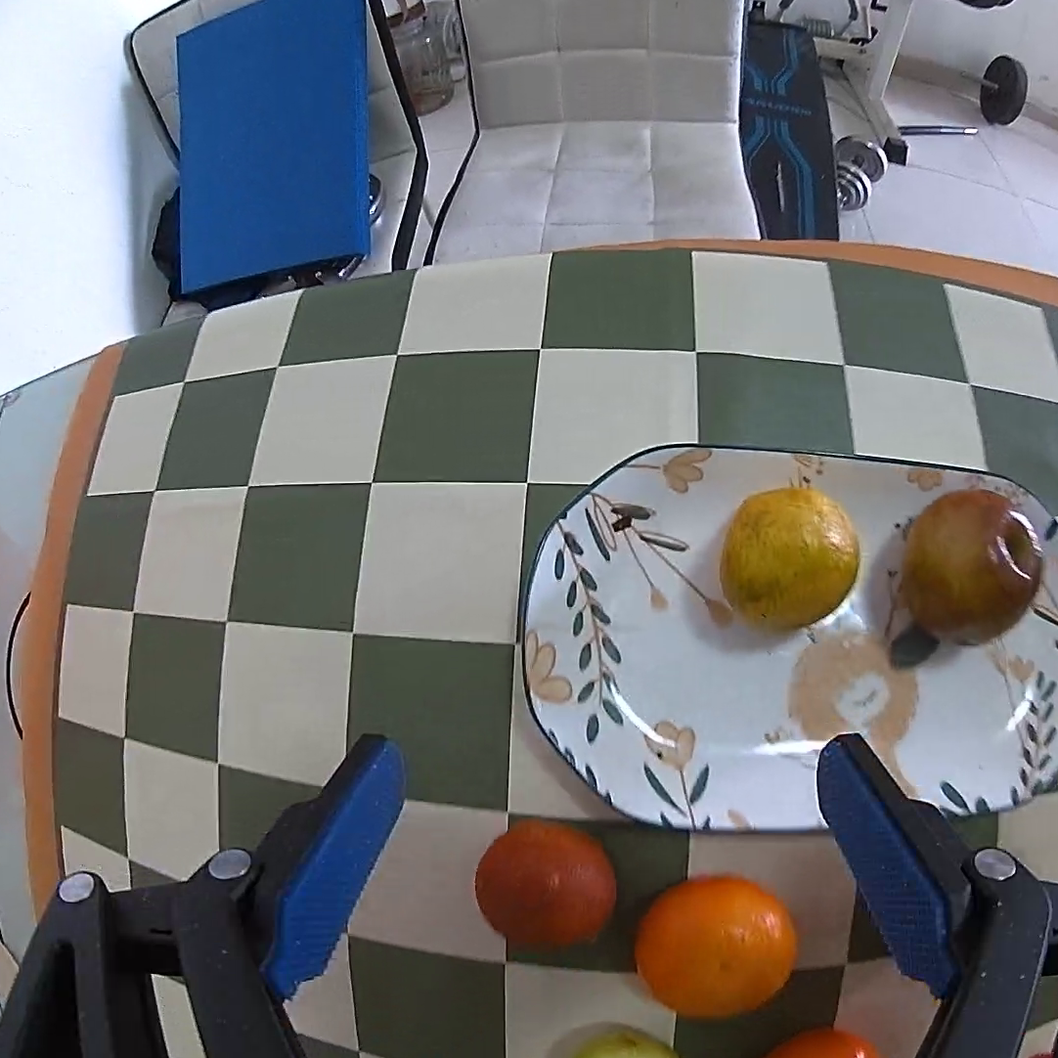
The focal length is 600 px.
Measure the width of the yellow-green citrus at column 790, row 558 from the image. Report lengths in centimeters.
I'd say 5.6cm.
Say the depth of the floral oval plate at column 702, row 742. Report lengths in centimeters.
Maybe 23.8cm.
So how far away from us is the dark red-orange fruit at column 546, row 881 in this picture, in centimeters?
The depth is 19.0cm.
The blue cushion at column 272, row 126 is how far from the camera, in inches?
It's about 20.4in away.
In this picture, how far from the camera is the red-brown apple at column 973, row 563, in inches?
Estimated at 7.7in.
